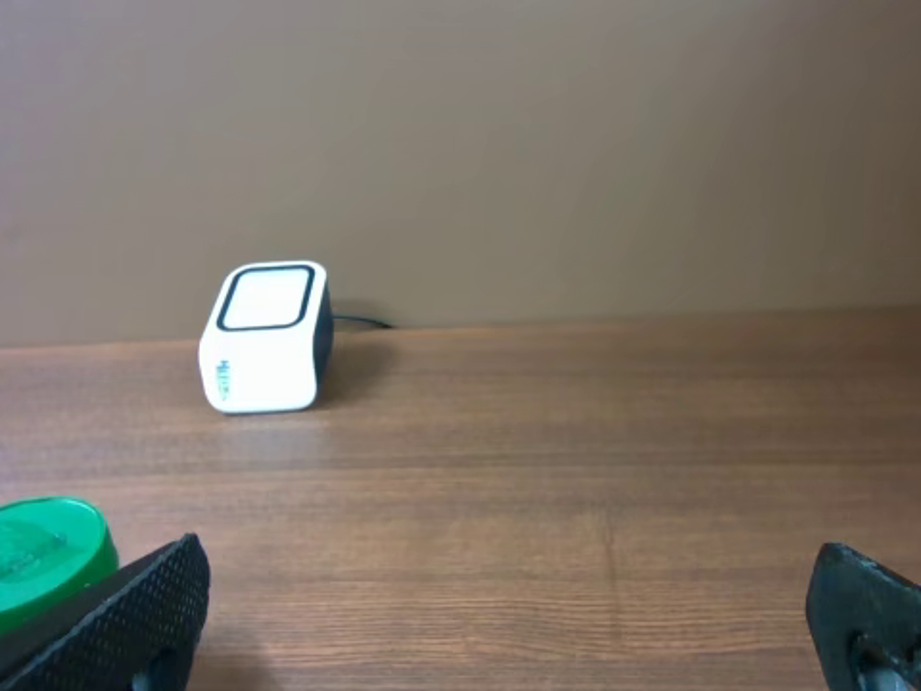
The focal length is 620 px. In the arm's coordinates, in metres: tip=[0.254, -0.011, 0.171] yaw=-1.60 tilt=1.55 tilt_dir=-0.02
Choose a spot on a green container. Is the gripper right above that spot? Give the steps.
Green container: at (25, 553)
Spot straight below the gripper: below the picture
Error right in the picture ≈ -0.200 m
Error up in the picture ≈ 0.114 m
Picture right, in the arm's axes = (cos(yaw), sin(yaw)) = (cos(-1.60), sin(-1.60)) = (-0.029, -1.000)
Picture up, in the arm's axes = (-sin(yaw), cos(yaw)) = (1.000, -0.029)
Move = error right × picture right + error up × picture up = -0.200 × (-0.029, -1.000) + 0.114 × (1.000, -0.029) = (0.120, 0.197) m
Goal = tip + move = (0.254, -0.011) + (0.120, 0.197) = (0.374, 0.186) m
Distance to move = √(0.120² + 0.197²) = 0.231 m
Lined up (within 0.02 m)? 0.231 ≥ 0.02, so no
